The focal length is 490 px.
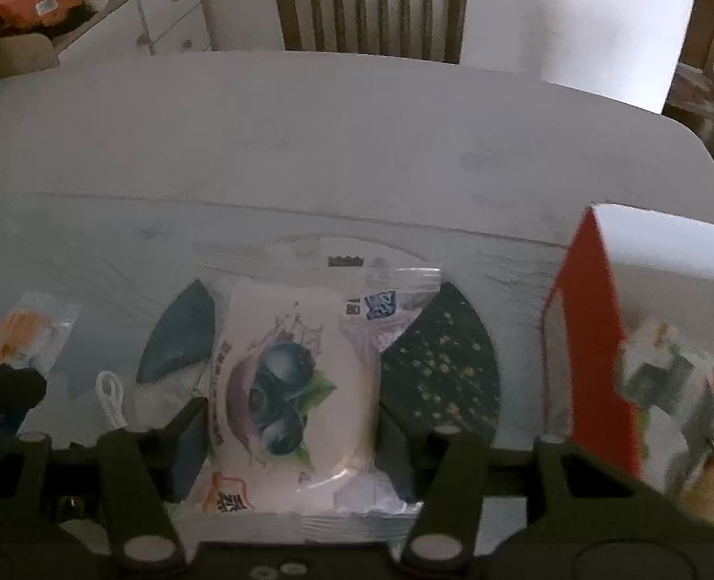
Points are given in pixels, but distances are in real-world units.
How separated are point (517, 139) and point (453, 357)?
0.27 m

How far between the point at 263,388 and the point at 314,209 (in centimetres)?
30.2

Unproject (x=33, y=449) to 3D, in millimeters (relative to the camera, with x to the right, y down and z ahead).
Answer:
(-61, 31, 74)

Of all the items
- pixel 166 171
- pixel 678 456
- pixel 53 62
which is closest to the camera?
pixel 678 456

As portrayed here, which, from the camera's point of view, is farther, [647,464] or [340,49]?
[340,49]

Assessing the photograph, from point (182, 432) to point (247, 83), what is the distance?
1.767ft

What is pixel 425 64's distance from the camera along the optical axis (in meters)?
0.57

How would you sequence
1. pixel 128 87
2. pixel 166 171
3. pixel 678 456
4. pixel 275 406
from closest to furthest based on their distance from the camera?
1. pixel 275 406
2. pixel 678 456
3. pixel 166 171
4. pixel 128 87

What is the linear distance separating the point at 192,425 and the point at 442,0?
119.3 cm

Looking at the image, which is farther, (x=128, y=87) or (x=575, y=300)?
(x=128, y=87)

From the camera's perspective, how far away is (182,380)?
1.022ft

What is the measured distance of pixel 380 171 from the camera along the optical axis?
0.44 meters

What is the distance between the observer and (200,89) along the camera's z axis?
0.55 meters

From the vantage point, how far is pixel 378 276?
14.3 centimetres

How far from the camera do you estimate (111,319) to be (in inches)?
13.44

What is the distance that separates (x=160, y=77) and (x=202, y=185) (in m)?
0.27

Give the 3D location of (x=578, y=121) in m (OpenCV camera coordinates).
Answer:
(0.263, -0.194, 0.501)

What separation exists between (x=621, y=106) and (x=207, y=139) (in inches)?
20.14

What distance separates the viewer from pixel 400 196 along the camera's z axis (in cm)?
41.9

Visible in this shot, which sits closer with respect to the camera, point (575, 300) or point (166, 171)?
point (575, 300)

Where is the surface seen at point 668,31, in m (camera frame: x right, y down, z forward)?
(0.845, -0.667, 0.948)

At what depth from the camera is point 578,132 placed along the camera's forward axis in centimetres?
48.8

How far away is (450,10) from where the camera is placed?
3.322 feet
